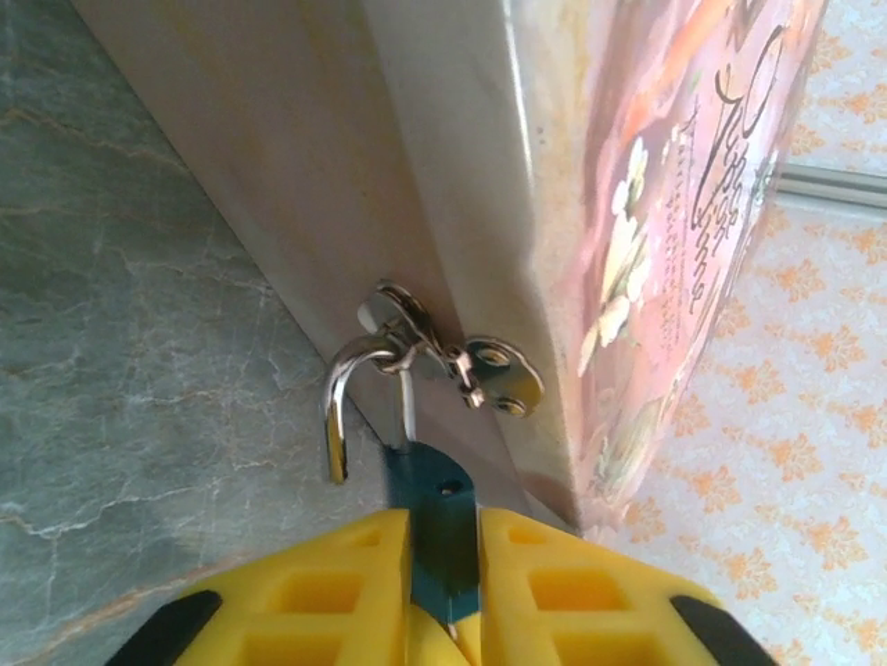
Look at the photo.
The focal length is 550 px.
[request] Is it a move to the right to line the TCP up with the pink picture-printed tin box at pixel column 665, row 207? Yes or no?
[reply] Yes.
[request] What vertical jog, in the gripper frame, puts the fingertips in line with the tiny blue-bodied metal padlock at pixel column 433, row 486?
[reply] 0.9 centimeters up.
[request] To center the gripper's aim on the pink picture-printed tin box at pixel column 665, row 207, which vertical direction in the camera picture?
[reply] Up.
